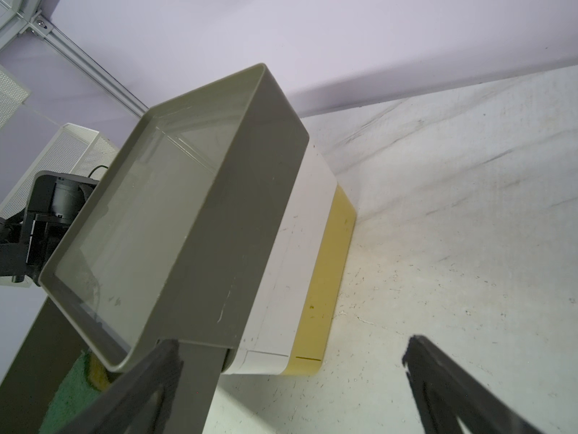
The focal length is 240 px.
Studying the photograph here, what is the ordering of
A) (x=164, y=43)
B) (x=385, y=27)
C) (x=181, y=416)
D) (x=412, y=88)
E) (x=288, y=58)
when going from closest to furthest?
1. (x=181, y=416)
2. (x=385, y=27)
3. (x=412, y=88)
4. (x=288, y=58)
5. (x=164, y=43)

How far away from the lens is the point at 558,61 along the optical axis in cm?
29.0

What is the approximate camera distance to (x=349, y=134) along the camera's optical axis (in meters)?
0.403

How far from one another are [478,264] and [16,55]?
0.924m

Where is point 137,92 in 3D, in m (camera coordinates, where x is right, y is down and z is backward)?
(-0.426, -0.326, -0.680)

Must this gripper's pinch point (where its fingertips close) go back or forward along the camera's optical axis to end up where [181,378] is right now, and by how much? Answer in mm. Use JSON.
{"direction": "forward", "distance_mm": 40}

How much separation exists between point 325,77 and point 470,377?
0.452 meters

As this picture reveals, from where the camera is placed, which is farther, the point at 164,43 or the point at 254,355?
the point at 164,43

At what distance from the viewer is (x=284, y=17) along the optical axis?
36.7 cm

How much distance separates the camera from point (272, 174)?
18.3 centimetres

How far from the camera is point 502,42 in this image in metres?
0.298

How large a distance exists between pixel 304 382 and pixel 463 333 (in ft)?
0.552

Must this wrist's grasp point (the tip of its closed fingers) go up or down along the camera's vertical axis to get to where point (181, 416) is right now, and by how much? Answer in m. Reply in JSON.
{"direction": "down", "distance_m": 0.055}

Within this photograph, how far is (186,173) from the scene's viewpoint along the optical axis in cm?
18.2

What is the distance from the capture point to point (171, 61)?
0.531m

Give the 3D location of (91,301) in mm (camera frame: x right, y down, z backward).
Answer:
(-137, 55, -171)

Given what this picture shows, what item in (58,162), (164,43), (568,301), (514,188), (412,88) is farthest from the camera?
(58,162)

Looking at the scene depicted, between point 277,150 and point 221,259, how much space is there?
0.087 metres

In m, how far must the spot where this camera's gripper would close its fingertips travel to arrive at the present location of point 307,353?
0.169

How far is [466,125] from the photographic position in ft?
1.002

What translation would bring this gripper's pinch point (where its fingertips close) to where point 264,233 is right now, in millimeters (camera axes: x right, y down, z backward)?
(-20, -38, -84)

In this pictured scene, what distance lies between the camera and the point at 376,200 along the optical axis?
325mm

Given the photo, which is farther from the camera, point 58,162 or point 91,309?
point 58,162

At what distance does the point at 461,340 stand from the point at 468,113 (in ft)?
0.848

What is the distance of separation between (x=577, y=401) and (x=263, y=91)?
1.002ft

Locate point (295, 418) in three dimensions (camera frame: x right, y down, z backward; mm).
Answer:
(7, 202, -265)

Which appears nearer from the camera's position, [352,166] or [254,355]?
[254,355]
